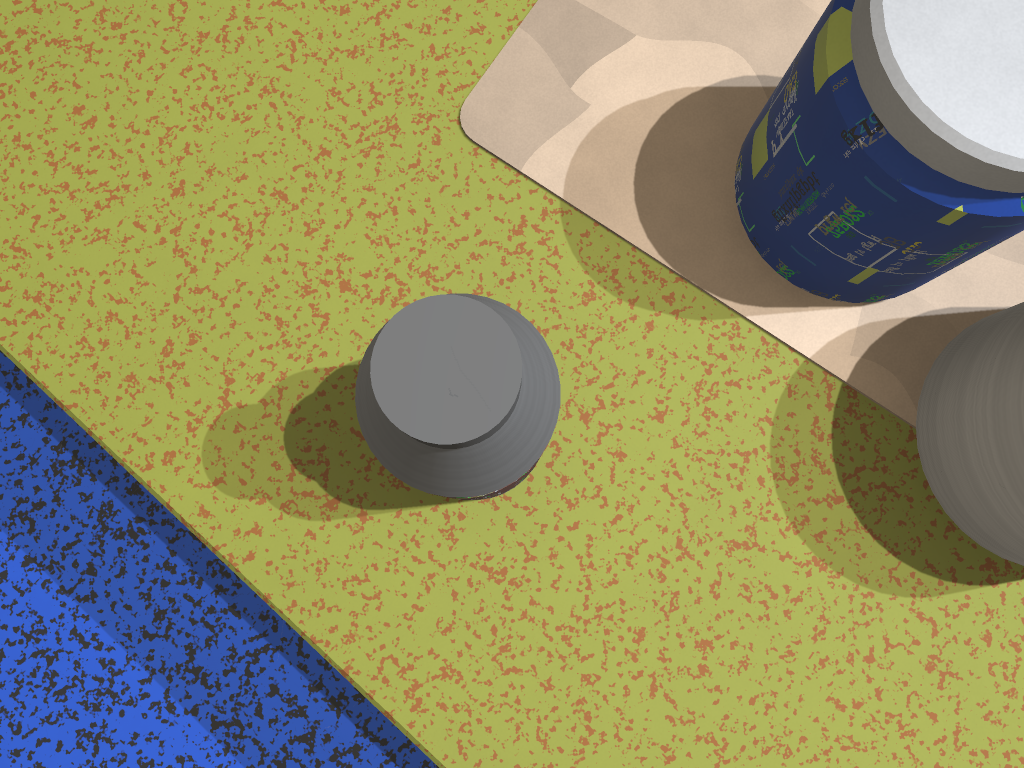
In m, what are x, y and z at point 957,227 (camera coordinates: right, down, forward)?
(0.110, -0.039, 0.212)

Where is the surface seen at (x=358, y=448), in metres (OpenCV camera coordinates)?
(-0.052, 0.022, 0.289)

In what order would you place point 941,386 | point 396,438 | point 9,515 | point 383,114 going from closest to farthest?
1. point 396,438
2. point 941,386
3. point 383,114
4. point 9,515

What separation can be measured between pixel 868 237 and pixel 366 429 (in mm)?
145

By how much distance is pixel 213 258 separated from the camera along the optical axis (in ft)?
0.978

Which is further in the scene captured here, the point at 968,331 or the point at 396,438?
the point at 968,331

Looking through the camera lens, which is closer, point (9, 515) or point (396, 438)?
point (396, 438)

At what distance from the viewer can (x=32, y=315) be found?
0.968 ft

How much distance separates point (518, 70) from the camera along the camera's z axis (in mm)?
306

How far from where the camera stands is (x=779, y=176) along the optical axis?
9.87 inches

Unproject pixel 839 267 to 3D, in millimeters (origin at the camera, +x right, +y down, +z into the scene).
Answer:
(99, -35, 260)

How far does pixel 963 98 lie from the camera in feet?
0.609

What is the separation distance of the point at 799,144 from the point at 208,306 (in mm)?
197

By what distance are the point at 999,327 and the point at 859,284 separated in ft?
0.139

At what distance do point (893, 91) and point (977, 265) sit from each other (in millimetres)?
134

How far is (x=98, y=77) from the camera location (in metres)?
0.308

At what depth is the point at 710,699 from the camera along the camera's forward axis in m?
0.277

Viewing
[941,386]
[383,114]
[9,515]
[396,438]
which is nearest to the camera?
[396,438]

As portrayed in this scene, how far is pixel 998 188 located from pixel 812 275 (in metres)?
0.082

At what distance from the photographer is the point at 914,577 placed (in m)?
0.283

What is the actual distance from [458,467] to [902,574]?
17.5cm

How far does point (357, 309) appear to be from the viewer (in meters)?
0.295

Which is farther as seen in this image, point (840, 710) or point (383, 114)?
point (383, 114)
